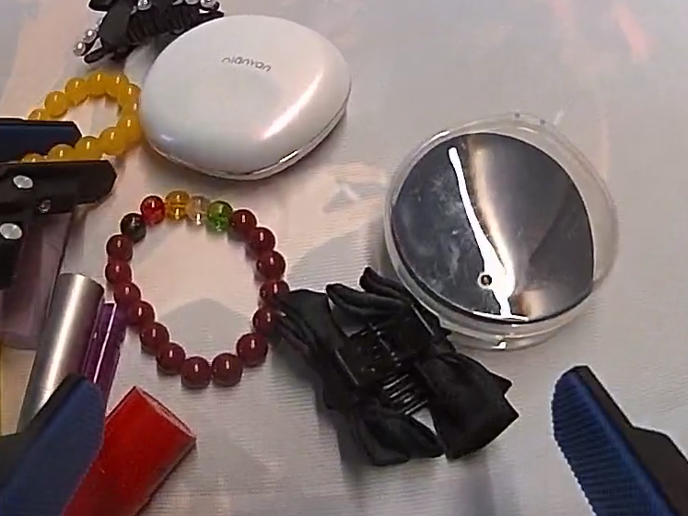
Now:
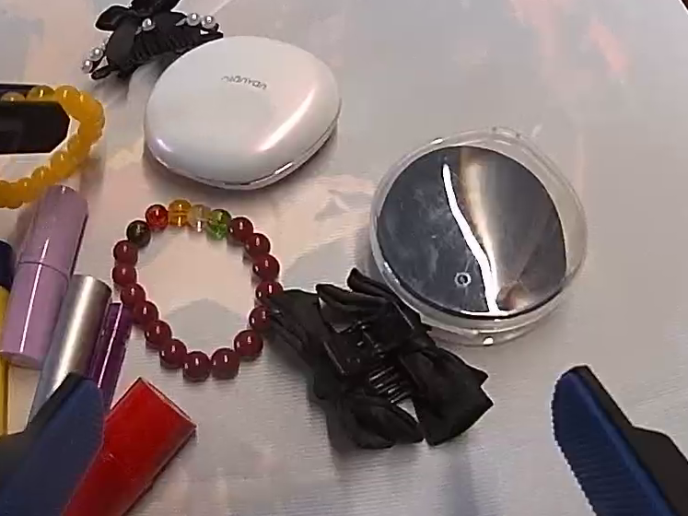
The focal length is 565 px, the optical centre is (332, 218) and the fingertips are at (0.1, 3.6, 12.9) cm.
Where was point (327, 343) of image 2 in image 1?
[338, 350]
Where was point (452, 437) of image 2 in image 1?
[473, 450]
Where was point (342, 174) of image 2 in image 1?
[352, 162]
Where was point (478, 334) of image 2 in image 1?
[502, 339]
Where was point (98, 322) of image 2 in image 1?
[90, 324]
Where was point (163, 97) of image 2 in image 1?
[160, 80]
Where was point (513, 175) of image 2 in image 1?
[537, 165]
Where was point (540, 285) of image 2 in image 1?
[568, 285]
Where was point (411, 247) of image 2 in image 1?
[429, 243]
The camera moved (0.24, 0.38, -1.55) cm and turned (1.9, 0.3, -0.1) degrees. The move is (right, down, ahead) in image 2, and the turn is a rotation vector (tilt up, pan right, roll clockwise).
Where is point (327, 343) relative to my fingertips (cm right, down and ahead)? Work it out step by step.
Same point in image 1: (338, 350)
Lens distortion: small
Corrected for the turn = (338, 350) rotated by (-1.9, -0.3, 0.1) degrees = (335, 370)
Parallax in y = 370 - 343 = 27 px
Pixels from centre = 370 - 218 = 152 px
Depth = (focal length · move down - pixels from centre · move ahead) / parallax = (565 · 0.38 - 152 · (-1.55)) / 27 = (214.7 - (-235.6)) / 27 = 450.3 / 27 = 16.7 cm
Right of the camera = (x - centre x) · depth / focal length = (327 - 332) · 16.7 / 565 = -0.1 cm
Down from the camera = (y - centre y) · depth / focal length = (343 - 218) · 16.7 / 565 = 3.7 cm
Offset = (right, down, depth) - fingertips = (-0.1, 3.7, 16.7) - (0.1, 3.6, 12.9) = (-0.2, 0.1, 3.8) cm
If I closed now, would that point be between the fingertips? no
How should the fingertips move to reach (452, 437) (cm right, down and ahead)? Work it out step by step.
Same point in image 1: (473, 450)
Lens distortion: too large to triangulate
Depth ≈ 16.4 cm
Right of the camera ≈ 3.7 cm
Down from the camera ≈ 6.8 cm
Offset = (right, down, depth) - fingertips = (3.7, 6.8, 16.4) - (0.1, 3.6, 12.9) = (3.6, 3.2, 3.5) cm
If I closed now, would that point be between the fingertips? no
